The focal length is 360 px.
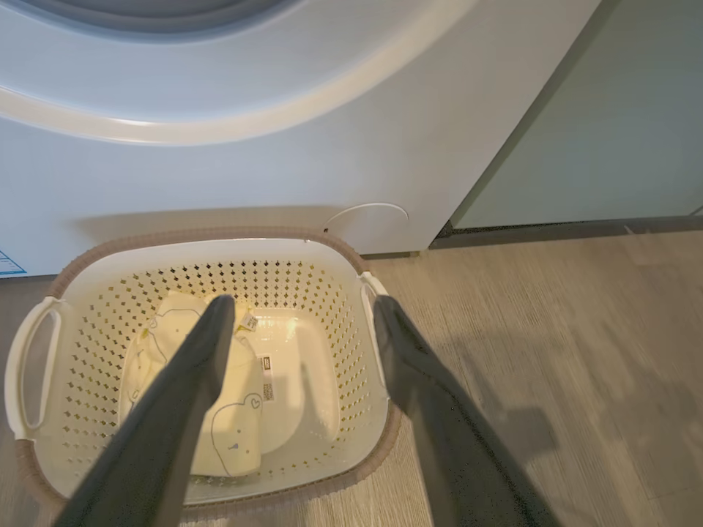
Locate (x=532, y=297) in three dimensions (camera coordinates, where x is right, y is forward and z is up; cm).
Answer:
(26.8, 56.6, -5.1)

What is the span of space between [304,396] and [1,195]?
36.8 cm

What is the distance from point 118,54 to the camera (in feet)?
0.723

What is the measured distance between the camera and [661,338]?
0.581m

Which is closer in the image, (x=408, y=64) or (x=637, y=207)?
(x=408, y=64)

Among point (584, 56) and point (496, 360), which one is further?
point (496, 360)

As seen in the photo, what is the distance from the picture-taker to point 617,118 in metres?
0.356

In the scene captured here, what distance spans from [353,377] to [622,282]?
1.674 feet

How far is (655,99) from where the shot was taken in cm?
34.2

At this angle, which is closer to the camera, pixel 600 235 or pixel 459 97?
pixel 459 97

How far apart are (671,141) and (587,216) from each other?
14.2cm

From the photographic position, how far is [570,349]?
537mm

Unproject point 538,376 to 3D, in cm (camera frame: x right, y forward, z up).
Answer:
(24.7, 50.5, -15.1)

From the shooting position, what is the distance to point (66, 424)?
0.281m

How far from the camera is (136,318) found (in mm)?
393

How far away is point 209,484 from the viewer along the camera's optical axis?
0.310m

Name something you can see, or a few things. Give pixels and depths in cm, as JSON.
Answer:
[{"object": "washing machine", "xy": [206, 147], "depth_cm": 28.4}, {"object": "clothes", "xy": [239, 417], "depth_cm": 33.0}, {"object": "basket", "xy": [308, 257], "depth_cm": 38.0}]

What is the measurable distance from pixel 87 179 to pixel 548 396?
58.5 centimetres
